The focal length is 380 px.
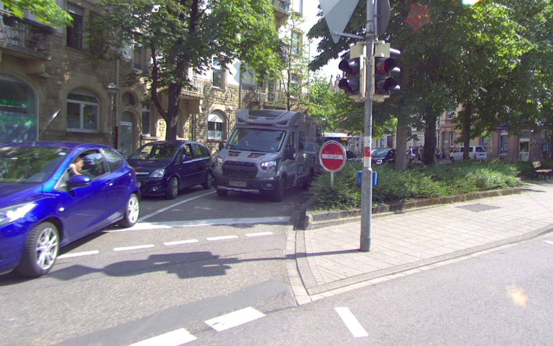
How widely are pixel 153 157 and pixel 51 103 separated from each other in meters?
7.32

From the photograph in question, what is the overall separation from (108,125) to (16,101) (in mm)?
3911

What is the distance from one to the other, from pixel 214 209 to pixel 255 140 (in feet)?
13.0

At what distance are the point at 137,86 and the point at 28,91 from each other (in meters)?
5.86

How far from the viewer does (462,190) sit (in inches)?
420

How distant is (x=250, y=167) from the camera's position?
33.2 ft

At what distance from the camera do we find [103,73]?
742 inches

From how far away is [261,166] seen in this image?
10189 millimetres

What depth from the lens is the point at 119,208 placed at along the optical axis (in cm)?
636

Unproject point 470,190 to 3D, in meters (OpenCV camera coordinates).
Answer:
(5.49, 0.46, 10.72)

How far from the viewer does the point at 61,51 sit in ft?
54.6

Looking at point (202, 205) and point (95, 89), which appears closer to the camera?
point (202, 205)

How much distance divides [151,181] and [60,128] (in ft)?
31.2

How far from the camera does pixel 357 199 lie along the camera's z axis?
8.43 m

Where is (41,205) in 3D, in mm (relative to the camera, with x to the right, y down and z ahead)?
(-2575, 338, 4329)

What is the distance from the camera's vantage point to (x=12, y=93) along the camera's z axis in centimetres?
1664

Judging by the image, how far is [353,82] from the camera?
5.40m

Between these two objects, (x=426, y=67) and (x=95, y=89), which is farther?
(x=95, y=89)

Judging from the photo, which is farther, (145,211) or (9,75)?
(9,75)

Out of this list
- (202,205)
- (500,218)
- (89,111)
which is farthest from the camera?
(89,111)

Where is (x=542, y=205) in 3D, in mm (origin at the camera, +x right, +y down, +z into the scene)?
(6858, 816, 9719)

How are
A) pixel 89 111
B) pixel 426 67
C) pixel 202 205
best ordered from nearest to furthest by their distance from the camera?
pixel 202 205, pixel 426 67, pixel 89 111

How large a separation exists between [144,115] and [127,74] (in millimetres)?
6205
